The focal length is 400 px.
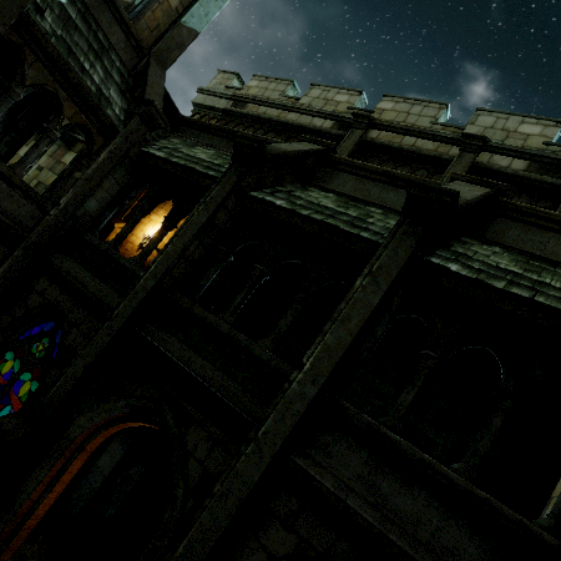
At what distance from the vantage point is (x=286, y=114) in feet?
50.4

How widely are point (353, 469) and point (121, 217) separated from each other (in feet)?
45.1

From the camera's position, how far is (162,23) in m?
10.4

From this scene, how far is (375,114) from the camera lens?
14.0m

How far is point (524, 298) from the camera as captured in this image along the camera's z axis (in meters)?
5.86

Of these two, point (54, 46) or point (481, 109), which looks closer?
point (54, 46)

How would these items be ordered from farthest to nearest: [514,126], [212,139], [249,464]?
[514,126], [212,139], [249,464]

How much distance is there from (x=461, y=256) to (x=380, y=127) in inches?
331

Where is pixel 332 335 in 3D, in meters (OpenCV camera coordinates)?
(0.68, 0.77, 5.52)

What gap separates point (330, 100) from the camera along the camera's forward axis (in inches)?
590

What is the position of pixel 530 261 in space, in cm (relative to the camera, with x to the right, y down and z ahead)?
(381, -27, 662)

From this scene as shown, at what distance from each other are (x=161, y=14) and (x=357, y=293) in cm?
936

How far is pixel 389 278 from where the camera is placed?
5.71 metres

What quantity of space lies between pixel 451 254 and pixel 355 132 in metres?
8.59

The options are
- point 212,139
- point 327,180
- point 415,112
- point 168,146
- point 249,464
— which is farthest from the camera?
point 415,112

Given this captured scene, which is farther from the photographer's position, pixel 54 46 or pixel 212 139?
pixel 212 139

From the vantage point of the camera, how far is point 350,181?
8.94m

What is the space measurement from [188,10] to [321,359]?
10.1 meters

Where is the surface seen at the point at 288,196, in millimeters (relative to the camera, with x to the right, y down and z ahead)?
(121, -1629, 7978)

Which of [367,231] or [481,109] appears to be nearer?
[367,231]

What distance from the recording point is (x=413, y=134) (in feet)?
42.5

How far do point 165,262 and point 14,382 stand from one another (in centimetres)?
395

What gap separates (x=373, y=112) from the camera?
1401 cm
